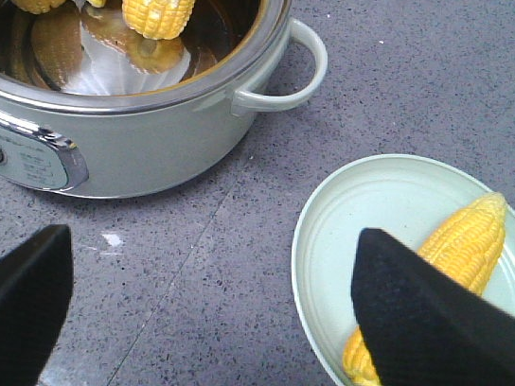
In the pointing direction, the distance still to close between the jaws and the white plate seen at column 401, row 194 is 9.3 inches.
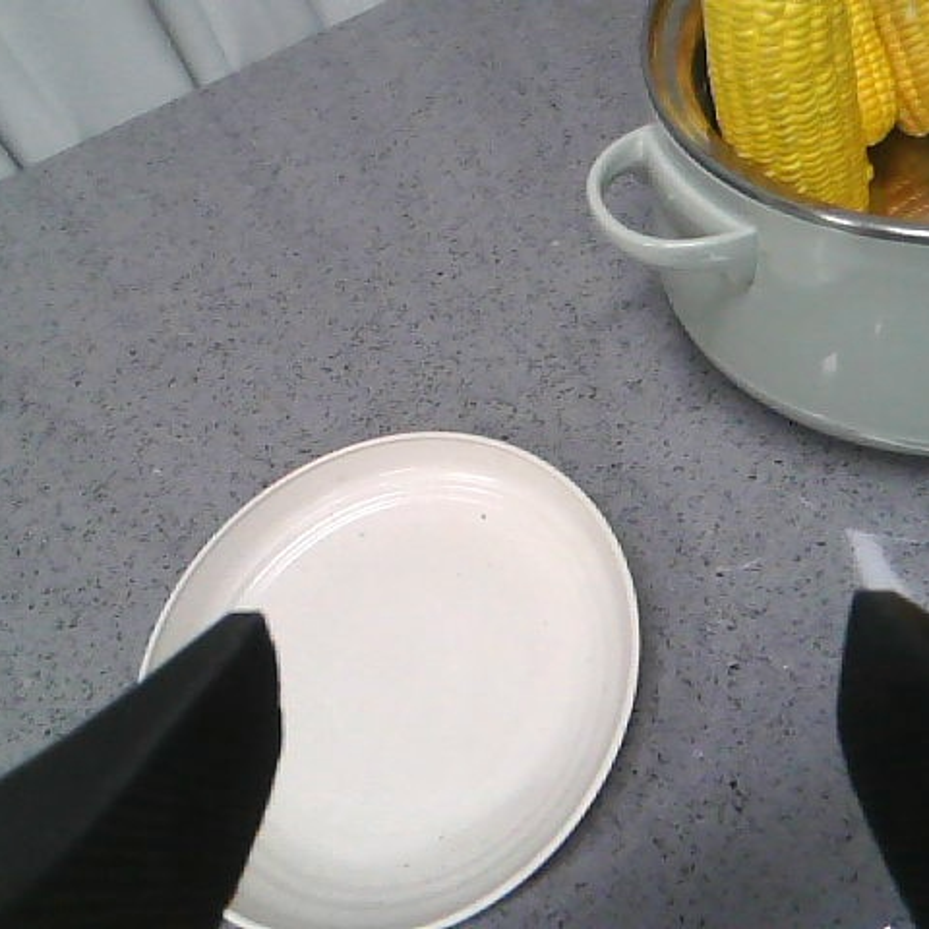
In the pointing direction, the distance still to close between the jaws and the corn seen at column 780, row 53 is 8.5 inches.
